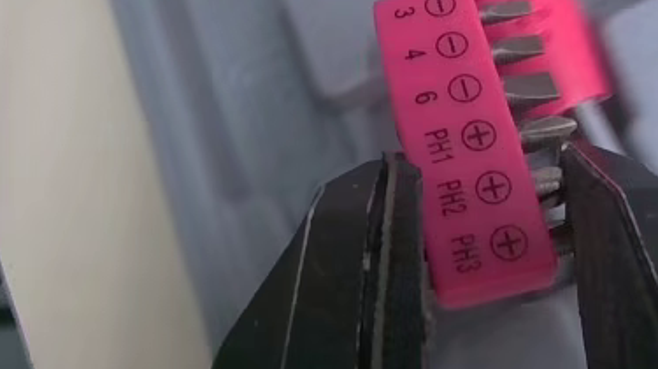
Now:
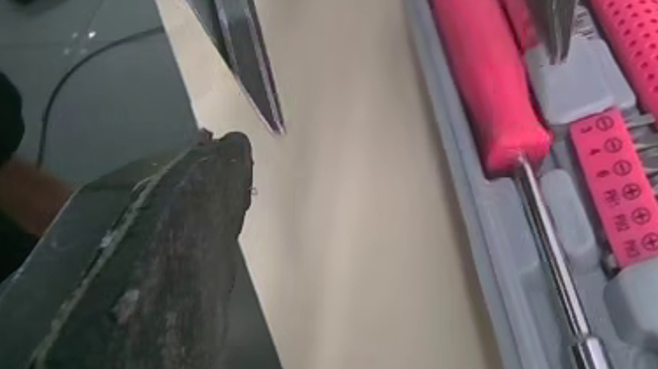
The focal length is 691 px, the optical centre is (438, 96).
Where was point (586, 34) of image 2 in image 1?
out of view
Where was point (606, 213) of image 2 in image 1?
hidden
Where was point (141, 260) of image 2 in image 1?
on the gripper
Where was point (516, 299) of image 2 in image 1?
out of view
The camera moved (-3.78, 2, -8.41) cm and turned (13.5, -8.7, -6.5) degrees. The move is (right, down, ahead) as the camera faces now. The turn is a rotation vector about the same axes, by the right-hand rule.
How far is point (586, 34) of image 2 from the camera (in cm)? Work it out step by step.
Match in image 1: out of view, so can't triangulate
Depth by eye ≈ 22.9 cm
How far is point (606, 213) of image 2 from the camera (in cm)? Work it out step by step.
Match in image 1: hidden, so can't triangulate
Depth by eye ≈ 19.4 cm
